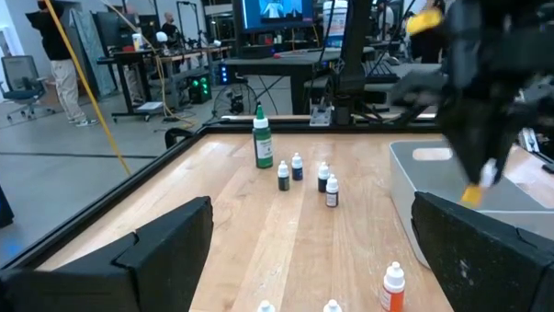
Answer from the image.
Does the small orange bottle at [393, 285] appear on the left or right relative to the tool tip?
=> right
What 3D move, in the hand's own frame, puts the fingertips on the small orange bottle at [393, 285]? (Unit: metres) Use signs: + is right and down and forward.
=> (0.09, 0.15, 0.11)
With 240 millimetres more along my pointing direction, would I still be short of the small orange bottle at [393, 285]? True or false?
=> false
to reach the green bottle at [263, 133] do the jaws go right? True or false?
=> false
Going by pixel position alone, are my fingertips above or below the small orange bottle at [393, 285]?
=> above
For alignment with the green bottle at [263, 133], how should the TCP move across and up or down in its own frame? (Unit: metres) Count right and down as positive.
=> (-0.05, 0.11)
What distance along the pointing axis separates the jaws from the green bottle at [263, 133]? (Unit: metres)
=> 0.43
